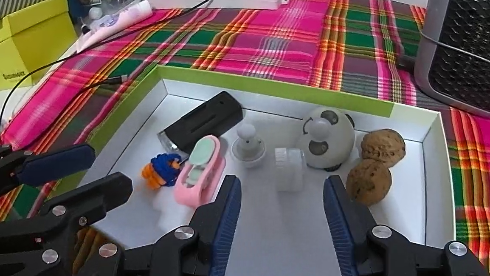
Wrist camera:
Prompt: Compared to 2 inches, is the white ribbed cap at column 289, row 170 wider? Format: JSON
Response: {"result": false}

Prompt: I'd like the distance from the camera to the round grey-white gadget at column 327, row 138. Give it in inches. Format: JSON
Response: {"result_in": 6.8}

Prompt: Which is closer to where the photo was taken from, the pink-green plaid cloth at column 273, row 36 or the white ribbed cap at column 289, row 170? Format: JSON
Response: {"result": "white ribbed cap"}

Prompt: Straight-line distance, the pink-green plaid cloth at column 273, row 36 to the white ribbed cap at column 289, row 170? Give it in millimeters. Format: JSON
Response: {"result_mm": 206}

